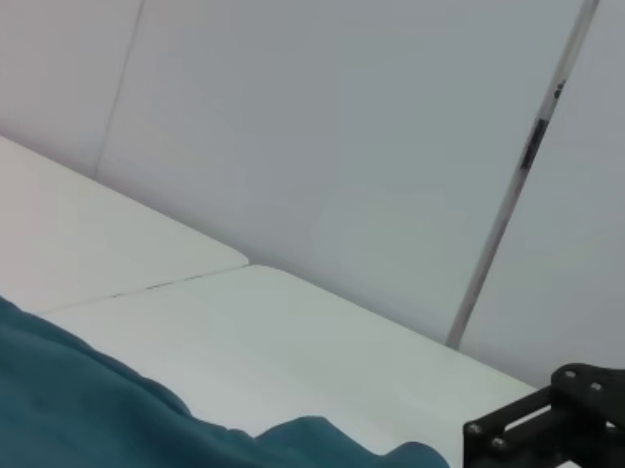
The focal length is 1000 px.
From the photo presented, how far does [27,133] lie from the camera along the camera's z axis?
991 millimetres

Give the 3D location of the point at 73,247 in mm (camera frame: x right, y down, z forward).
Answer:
(-179, 10, 757)

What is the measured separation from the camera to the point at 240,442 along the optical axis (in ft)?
1.726

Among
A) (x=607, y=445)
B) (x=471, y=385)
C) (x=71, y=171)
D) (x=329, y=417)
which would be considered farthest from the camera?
(x=71, y=171)

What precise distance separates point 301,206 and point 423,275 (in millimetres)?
125

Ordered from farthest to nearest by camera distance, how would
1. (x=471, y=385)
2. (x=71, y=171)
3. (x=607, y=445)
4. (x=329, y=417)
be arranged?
(x=71, y=171), (x=471, y=385), (x=329, y=417), (x=607, y=445)

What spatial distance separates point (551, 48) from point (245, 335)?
326mm

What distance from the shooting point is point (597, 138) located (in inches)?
30.47

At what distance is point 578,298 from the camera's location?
794 millimetres

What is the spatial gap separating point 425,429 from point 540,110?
28.6 cm

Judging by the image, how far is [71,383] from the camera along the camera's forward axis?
53.0cm

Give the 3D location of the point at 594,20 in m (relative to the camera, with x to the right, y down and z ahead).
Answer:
(0.214, -0.162, 0.766)

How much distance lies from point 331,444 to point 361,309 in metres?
0.302

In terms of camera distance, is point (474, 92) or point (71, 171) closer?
point (474, 92)

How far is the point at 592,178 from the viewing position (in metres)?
0.779

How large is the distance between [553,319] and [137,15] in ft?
1.508

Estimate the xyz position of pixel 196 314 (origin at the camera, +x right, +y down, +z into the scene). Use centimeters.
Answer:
(-8.2, 5.7, 70.9)

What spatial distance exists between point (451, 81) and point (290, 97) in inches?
5.68

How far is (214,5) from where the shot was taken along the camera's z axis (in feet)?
2.927

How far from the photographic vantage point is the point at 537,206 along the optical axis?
0.798 m

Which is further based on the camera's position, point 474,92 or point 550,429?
point 474,92

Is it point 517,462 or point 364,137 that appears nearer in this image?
point 517,462

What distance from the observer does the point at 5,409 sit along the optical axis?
485 millimetres
